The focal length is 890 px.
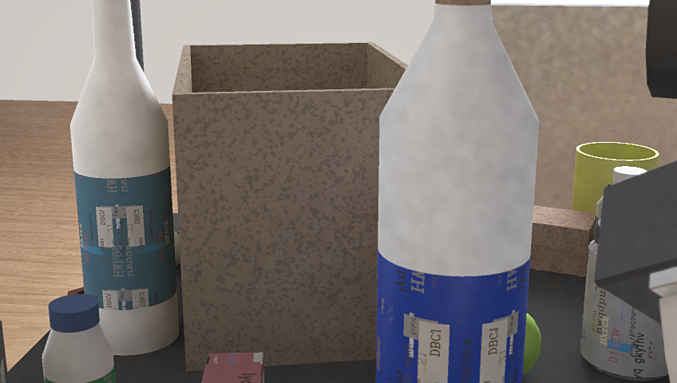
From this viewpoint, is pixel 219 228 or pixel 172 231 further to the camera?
pixel 172 231

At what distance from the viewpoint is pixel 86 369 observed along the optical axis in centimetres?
54.4

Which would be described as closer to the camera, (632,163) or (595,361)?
(595,361)

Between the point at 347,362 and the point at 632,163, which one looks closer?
the point at 347,362

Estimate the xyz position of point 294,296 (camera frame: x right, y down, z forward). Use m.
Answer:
(-0.034, 0.082, 0.694)

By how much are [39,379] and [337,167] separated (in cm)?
28.3

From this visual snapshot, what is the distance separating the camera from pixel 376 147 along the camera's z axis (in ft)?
2.196

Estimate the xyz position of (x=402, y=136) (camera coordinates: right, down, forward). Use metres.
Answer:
(0.034, -0.029, 0.469)

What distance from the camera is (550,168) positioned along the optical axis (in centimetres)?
194.0

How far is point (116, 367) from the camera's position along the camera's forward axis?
705 millimetres

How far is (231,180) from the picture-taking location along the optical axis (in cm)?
66.1

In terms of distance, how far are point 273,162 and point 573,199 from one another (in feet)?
1.411

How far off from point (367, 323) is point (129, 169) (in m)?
0.223

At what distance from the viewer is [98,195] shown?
0.688 m

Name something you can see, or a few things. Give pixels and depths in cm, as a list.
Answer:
- box (561, 240): 89.0 cm
- bottle (77, 343): 54.3 cm

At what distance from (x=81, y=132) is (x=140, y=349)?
0.601 feet

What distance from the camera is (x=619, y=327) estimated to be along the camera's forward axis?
0.673m

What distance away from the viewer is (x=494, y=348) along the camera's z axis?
49.2cm
